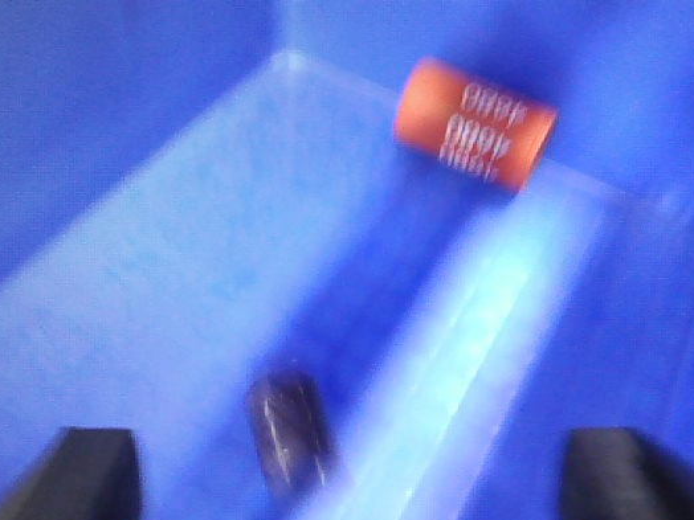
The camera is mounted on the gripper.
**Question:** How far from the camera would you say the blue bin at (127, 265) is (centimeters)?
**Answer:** 34.5

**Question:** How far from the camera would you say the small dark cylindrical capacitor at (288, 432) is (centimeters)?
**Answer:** 29.0

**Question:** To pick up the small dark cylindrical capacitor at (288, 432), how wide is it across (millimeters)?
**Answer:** 33

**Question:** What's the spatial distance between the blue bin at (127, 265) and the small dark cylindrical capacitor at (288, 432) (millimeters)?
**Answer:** 129

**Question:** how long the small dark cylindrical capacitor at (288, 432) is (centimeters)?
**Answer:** 5.8

